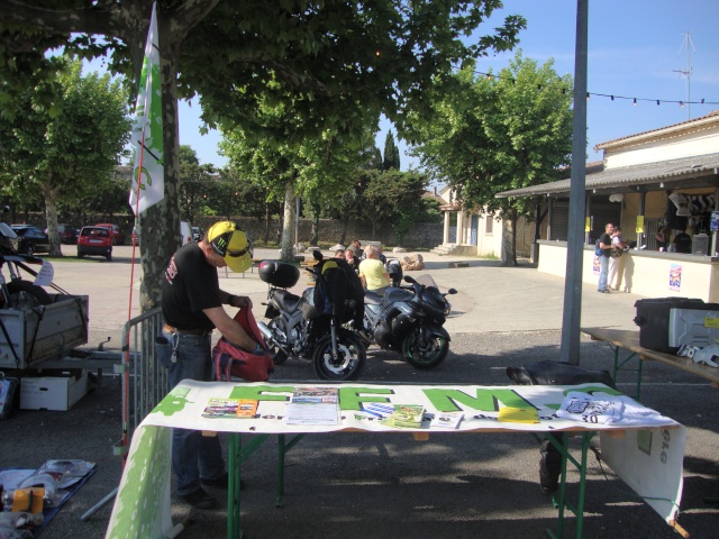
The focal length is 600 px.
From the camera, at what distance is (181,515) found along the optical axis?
3992mm

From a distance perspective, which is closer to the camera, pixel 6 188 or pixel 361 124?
pixel 361 124

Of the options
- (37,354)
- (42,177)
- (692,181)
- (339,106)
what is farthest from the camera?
(42,177)

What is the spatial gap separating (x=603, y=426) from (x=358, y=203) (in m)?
51.6

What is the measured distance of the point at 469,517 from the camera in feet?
13.3

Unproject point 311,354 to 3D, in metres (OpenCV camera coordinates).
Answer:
(-0.60, 1.07, 7.57)

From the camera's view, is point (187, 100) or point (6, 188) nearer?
point (187, 100)

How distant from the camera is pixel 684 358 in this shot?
4734 millimetres

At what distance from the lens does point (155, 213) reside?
540 cm

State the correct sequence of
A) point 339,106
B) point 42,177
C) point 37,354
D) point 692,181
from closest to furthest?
point 37,354 < point 339,106 < point 692,181 < point 42,177

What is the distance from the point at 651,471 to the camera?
139 inches

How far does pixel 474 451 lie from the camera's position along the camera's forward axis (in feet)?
17.3

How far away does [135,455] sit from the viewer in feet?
10.3

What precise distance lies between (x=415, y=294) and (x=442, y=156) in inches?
821

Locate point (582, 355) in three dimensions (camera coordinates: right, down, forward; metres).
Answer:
(3.47, 1.34, 9.34)

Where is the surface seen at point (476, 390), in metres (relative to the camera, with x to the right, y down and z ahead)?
(0.79, 0.81, 4.02)

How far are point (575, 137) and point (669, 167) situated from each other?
11898 millimetres

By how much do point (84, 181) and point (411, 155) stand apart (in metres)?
16.0

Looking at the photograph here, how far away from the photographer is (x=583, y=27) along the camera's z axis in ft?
22.8

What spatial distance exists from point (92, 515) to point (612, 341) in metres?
4.52

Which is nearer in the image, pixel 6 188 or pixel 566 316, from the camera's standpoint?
pixel 566 316

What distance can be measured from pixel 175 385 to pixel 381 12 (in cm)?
526

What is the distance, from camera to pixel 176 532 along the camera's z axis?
12.1 ft
